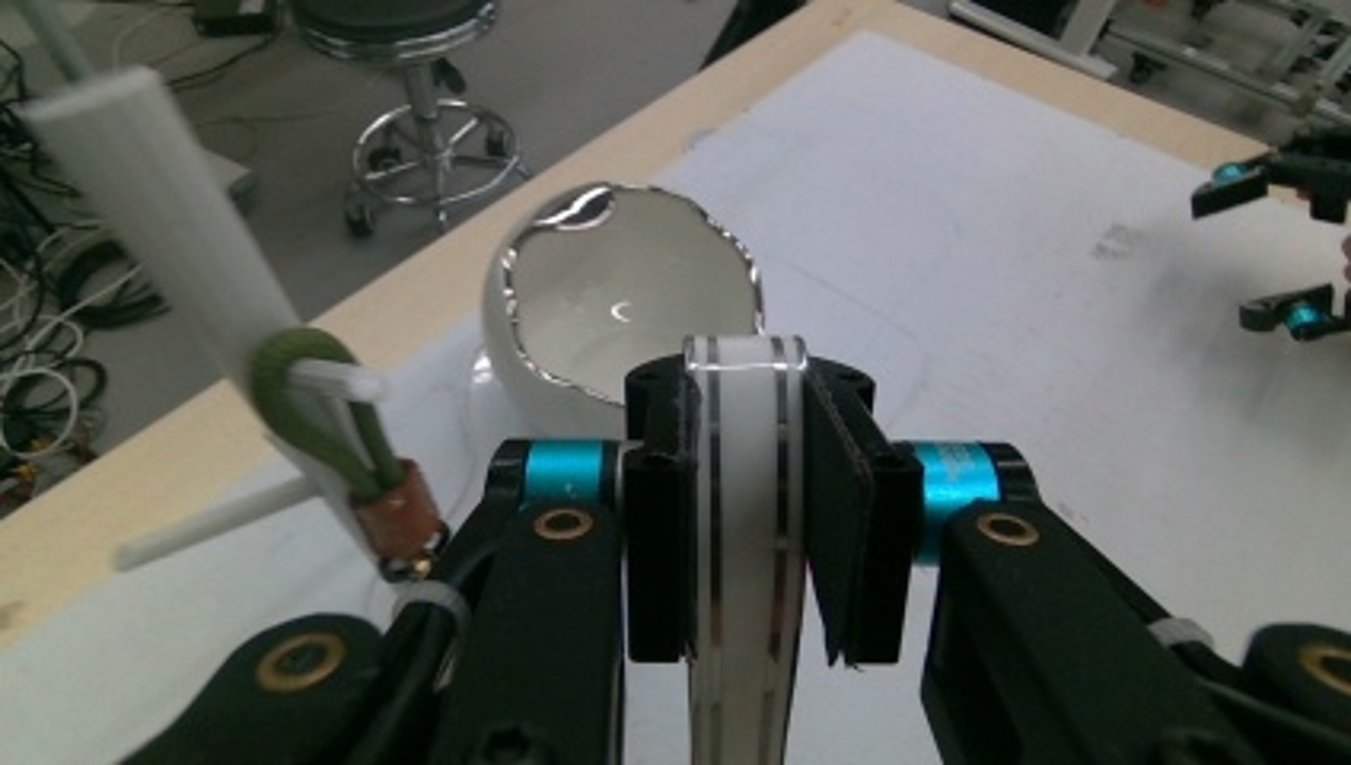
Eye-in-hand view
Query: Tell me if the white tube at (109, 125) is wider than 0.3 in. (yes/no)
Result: yes
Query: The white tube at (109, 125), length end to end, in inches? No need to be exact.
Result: 2
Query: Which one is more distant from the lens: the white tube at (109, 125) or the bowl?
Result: bowl
